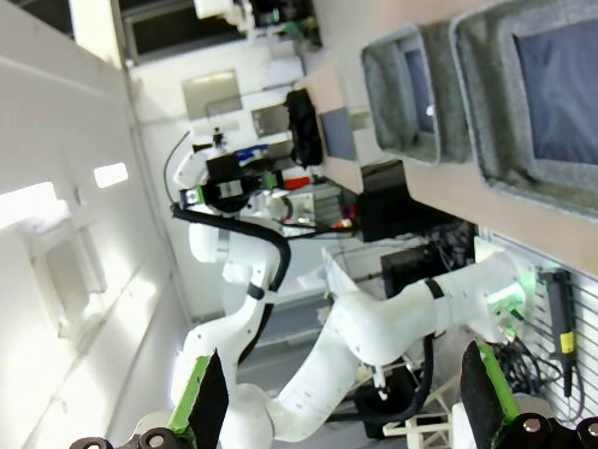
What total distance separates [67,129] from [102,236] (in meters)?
0.99

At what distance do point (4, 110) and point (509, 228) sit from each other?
2.88 m

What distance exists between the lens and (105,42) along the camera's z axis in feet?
17.29

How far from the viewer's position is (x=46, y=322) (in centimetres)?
230.2

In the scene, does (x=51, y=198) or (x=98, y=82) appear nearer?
(x=51, y=198)

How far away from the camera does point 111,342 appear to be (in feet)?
10.30

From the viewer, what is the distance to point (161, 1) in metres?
5.49

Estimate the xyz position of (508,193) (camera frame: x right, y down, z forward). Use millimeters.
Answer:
(249, -39, 488)

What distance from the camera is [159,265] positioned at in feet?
17.04

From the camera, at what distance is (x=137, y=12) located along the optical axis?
5.48 metres

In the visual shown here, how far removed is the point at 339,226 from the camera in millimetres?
2056

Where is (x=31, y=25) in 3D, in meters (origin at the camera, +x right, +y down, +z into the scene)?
(-2.142, -1.617, 2.846)

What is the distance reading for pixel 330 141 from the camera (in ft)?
7.40

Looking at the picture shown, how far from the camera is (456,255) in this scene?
2.74 metres

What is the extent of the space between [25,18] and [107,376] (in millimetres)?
2828

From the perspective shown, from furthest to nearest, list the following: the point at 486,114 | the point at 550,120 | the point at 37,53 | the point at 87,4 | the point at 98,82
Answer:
the point at 87,4, the point at 98,82, the point at 37,53, the point at 486,114, the point at 550,120

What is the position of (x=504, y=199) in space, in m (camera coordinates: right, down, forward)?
(0.312, -0.041, 0.622)

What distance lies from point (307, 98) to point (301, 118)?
12.1 cm

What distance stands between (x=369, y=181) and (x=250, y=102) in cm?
416.1

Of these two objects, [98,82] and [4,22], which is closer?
[4,22]

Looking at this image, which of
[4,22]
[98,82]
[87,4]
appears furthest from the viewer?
[87,4]

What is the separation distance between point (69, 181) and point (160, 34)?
3346 millimetres

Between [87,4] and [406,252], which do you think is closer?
[406,252]
